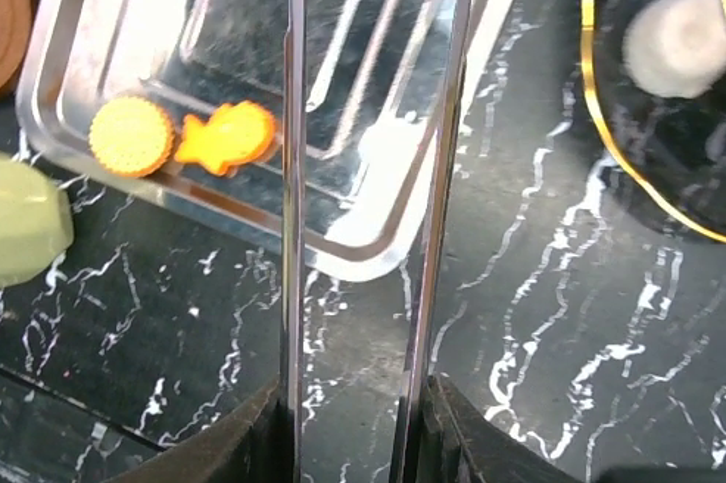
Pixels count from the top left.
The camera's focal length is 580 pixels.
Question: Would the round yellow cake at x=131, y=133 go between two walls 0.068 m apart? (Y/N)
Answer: Y

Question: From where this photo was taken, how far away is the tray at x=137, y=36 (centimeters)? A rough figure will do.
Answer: 35 cm

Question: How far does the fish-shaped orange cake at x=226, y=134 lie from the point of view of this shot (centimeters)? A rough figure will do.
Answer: 34 cm

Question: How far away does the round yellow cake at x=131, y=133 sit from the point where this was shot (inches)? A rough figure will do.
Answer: 14 in

